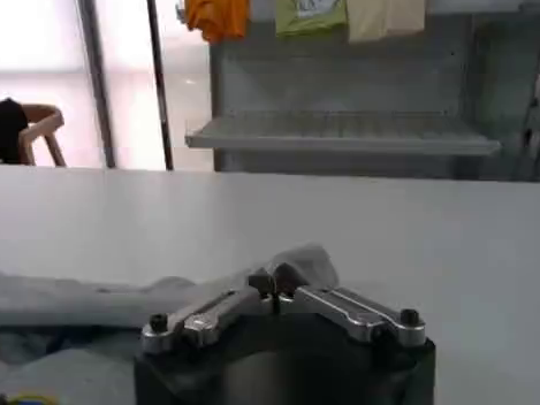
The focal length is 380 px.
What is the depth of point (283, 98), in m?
1.471
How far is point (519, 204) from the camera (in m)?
0.486
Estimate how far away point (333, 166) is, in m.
1.495
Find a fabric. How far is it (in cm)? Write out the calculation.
Location: (387, 4)
Edge pixels: (348, 12), (425, 12)
Size in the image = 425 − 348 = 77 px
Physical size ≈ 19.2 cm
Distance from the camera = focal length × physical size ÷ size in the image = 380 × 19.2 ÷ 77 = 94.8 cm
